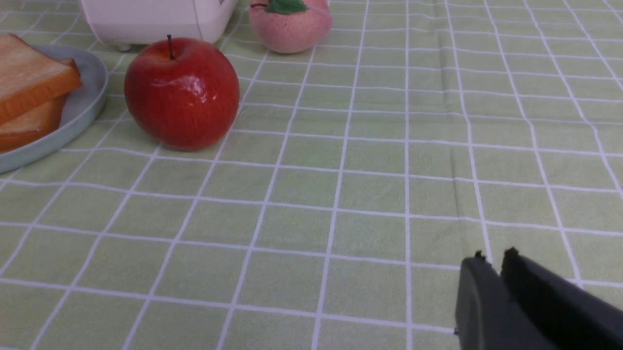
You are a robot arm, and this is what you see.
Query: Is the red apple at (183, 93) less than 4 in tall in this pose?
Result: yes
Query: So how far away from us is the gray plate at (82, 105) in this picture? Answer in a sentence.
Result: That's 15.0 in.
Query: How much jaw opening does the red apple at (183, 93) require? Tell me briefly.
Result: 3.2 in or so.
